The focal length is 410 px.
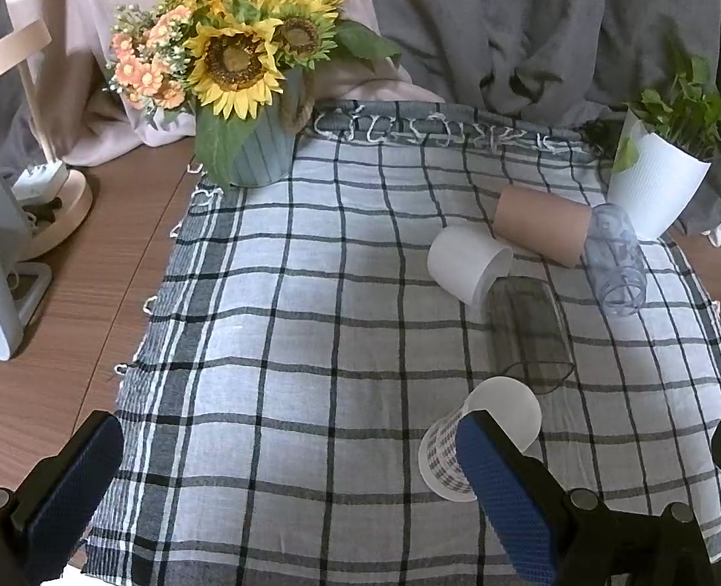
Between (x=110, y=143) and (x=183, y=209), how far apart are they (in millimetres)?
250

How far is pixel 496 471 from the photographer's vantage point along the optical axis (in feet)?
0.292

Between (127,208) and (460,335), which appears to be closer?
(460,335)

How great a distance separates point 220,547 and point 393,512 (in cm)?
13.1

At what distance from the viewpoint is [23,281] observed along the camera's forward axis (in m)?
0.388

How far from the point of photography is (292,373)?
341 mm

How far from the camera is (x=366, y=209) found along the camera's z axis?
47.8 cm

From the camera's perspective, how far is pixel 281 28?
311 millimetres

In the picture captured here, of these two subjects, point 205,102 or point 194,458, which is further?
point 205,102

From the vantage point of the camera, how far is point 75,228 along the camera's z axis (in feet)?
1.498

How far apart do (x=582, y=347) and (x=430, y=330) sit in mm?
165

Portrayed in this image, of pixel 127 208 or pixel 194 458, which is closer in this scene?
pixel 194 458

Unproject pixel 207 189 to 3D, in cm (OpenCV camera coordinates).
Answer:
(-20.0, -14.0, 50.1)

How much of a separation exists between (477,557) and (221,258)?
37.9cm

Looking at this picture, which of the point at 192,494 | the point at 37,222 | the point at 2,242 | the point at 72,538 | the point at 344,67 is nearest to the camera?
the point at 72,538

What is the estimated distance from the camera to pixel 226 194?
49.1cm

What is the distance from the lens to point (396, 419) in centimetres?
32.1

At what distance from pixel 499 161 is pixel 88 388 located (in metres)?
0.599

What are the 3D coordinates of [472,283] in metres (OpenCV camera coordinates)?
(0.099, -0.008, 0.350)

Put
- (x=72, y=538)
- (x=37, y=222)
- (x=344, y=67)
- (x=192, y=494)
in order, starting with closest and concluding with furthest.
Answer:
1. (x=72, y=538)
2. (x=192, y=494)
3. (x=37, y=222)
4. (x=344, y=67)

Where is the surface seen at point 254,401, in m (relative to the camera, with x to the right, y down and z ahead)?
(-0.087, 0.091, 0.322)

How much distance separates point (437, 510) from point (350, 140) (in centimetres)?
49.4

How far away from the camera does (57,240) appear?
16.72 inches
